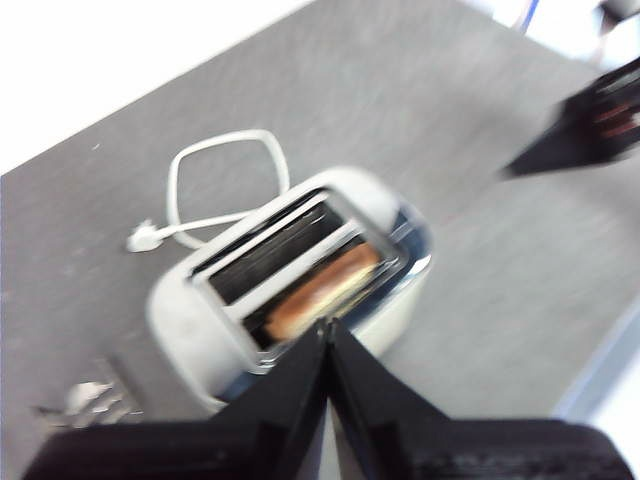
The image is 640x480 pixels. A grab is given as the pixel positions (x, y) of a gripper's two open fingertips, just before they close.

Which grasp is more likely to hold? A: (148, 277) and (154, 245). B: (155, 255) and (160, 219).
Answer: B

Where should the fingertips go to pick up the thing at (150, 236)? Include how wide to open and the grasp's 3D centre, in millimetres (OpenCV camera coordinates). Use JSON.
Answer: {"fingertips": [[157, 251], [158, 221]], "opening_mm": 50, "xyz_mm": [-234, -6, 630]}

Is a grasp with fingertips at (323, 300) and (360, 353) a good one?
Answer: No

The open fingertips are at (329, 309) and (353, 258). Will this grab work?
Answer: No

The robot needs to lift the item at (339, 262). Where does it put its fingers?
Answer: [[292, 280], [321, 334]]

